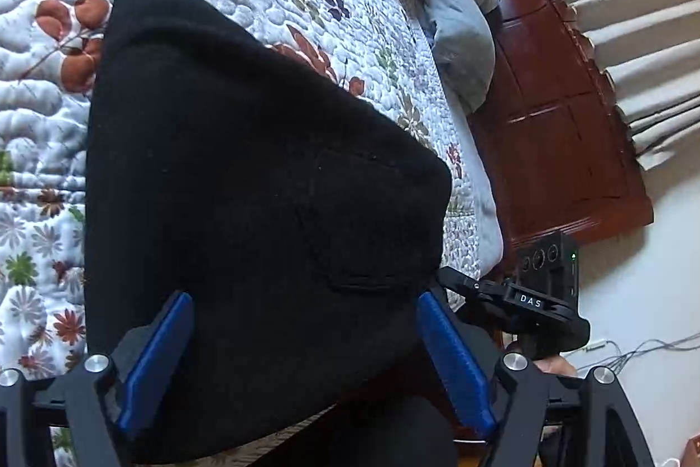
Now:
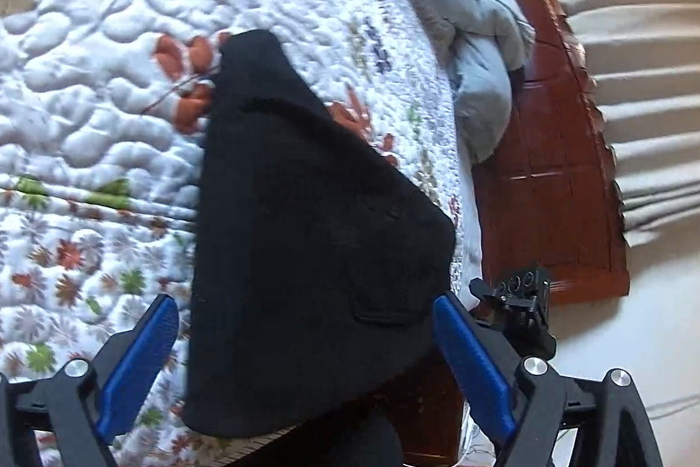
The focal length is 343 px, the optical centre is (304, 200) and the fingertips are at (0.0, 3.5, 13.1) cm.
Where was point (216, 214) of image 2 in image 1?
[109, 177]
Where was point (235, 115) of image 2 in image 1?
[122, 55]
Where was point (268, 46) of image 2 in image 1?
out of view
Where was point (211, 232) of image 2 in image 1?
[103, 200]
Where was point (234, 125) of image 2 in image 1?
[122, 66]
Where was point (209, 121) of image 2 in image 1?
[98, 72]
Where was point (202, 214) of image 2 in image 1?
[93, 175]
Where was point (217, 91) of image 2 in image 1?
[105, 37]
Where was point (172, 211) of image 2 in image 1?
[66, 182]
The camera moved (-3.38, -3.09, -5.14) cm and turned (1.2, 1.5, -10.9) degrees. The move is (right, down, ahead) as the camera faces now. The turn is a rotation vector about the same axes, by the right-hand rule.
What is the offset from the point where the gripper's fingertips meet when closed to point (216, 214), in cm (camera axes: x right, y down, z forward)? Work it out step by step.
Match in image 1: (109, 177)
Lens distortion: too large to triangulate
Estimated depth ≈ 16.8 cm
Right of the camera = (x - centre x) · depth / focal length = (216 - 304) · 16.8 / 343 = -4.3 cm
Down from the camera = (y - centre y) · depth / focal length = (214 - 200) · 16.8 / 343 = 0.7 cm
From the fingertips = (right, down, depth) - fingertips = (-4.3, 0.7, 16.8) - (0.0, 3.5, 13.1) = (-4.3, -2.8, 3.7) cm
If I closed now, would that point be between the fingertips? no
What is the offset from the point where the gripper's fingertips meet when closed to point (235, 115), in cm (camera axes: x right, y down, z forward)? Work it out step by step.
Match in image 1: (122, 55)
Lens distortion: too large to triangulate
Estimated depth ≈ 17.9 cm
Right of the camera ≈ -3.7 cm
Down from the camera ≈ -4.6 cm
From the fingertips = (right, down, depth) - fingertips = (-3.7, -4.6, 17.9) - (0.0, 3.5, 13.1) = (-3.7, -8.1, 4.8) cm
If I closed now, would that point be between the fingertips? no
